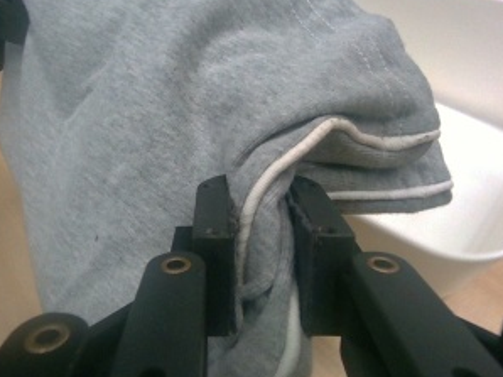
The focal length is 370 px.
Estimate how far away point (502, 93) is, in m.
0.290
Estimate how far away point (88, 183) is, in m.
0.117
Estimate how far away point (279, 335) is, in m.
0.077
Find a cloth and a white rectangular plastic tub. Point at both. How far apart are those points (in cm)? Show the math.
Cloth: pixel (183, 81), depth ≈ 11.1 cm
White rectangular plastic tub: pixel (493, 44), depth ≈ 27.1 cm
Offset in the image plane ≈ 22.6 cm
Depth offset = 27.1 - 11.1 = 16.0 cm
Total distance = √(offset in the image plane² + depth offset²) = √(22.6² + 16.0²) = 27.7 cm
